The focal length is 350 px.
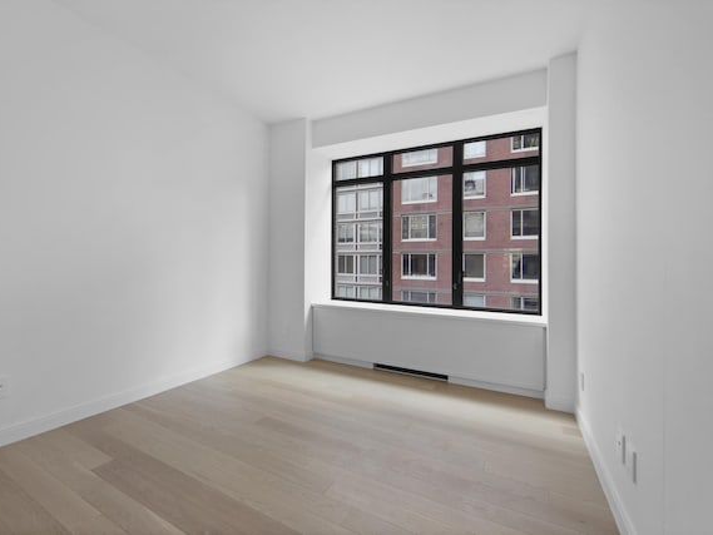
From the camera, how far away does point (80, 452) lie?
6.14 ft

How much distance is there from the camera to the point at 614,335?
160 centimetres

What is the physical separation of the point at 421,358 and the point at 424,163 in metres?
1.99

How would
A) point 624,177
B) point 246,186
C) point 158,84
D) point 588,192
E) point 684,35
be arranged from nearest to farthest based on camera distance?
point 684,35, point 624,177, point 588,192, point 158,84, point 246,186

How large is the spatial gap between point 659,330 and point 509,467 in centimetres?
112

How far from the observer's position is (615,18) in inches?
64.6

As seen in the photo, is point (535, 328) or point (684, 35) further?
point (535, 328)

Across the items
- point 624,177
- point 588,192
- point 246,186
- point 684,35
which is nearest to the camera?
point 684,35

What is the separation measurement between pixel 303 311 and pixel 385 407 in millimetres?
1425

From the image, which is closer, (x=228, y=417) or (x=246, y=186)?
(x=228, y=417)

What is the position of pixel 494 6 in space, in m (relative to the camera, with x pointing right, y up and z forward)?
(0.82, 1.56, 2.15)

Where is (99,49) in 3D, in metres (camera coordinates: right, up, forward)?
(-1.75, 1.48, 2.32)

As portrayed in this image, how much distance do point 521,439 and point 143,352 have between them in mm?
2711

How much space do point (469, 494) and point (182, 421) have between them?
179 cm

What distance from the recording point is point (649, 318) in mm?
1214

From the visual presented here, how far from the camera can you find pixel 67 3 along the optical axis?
6.89ft

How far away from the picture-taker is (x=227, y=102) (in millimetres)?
3319

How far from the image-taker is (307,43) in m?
2.49

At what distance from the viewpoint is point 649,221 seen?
1.22 metres

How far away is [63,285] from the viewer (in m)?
2.15

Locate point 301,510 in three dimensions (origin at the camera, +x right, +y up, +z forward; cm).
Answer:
(-24, -104, 150)

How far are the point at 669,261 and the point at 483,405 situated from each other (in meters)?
1.91

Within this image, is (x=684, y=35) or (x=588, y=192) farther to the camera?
(x=588, y=192)
